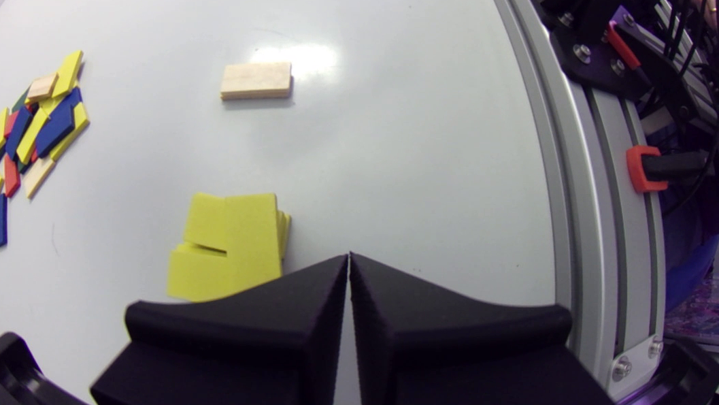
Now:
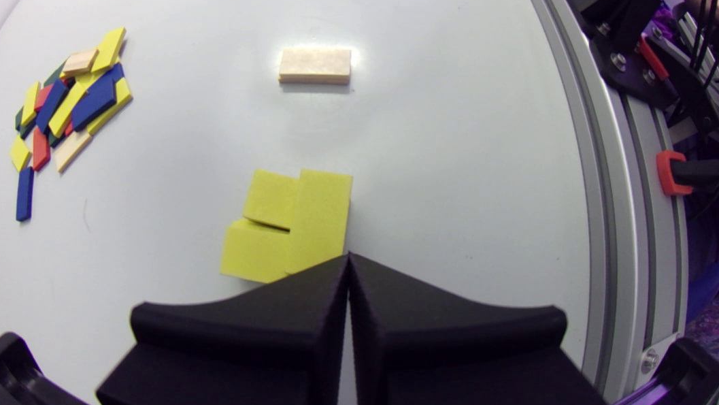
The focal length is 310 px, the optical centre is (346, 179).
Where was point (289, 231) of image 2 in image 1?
[226, 253]
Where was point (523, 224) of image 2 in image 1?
[477, 232]
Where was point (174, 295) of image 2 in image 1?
hidden
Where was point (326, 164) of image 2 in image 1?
[267, 181]
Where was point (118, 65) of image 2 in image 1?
[76, 89]
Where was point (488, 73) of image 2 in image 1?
[439, 74]
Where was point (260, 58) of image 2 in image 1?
[208, 74]
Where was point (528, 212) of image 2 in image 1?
[482, 218]
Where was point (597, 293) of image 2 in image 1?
[563, 299]
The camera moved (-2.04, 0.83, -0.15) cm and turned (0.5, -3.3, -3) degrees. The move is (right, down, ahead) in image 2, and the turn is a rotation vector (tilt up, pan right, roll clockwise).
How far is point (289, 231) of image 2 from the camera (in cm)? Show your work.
In image 1: (226, 253)
Lens distortion: too large to triangulate
Depth by eye ≈ 12.6 cm
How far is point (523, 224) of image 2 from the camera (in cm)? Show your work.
In image 1: (477, 232)
Lens distortion: too large to triangulate
Depth by eye ≈ 14.6 cm
